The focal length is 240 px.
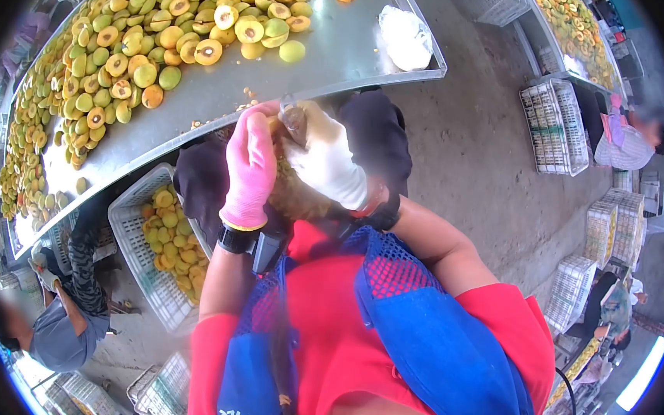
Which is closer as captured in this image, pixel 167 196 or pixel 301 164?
pixel 301 164

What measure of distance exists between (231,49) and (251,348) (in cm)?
60.5

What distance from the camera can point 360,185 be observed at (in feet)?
0.965

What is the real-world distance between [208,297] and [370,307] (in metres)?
0.254

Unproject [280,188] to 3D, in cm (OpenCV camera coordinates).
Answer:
(-16.8, -6.4, 77.1)

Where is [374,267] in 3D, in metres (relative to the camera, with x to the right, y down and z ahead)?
(0.043, 0.061, 0.234)

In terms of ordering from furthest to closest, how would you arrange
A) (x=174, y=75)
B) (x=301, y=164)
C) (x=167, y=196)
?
(x=167, y=196) → (x=174, y=75) → (x=301, y=164)

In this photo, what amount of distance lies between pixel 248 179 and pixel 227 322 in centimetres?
17.3

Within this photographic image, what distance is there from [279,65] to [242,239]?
0.407 m

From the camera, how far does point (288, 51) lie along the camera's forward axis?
0.453 meters

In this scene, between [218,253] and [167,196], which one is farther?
[167,196]

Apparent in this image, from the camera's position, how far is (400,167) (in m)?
0.432

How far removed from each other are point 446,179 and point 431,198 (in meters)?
0.124

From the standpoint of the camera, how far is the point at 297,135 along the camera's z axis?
0.254m

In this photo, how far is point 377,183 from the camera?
12.00 inches

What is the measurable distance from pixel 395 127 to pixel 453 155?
27.32 inches

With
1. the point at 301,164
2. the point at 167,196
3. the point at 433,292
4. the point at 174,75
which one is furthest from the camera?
the point at 167,196

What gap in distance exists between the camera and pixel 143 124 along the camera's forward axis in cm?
46.2

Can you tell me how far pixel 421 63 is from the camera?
0.463m

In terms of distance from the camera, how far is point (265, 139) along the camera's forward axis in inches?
9.41

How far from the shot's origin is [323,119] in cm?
24.6

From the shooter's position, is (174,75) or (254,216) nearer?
(254,216)

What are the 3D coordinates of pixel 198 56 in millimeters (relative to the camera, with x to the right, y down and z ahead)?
(-315, -356, 413)
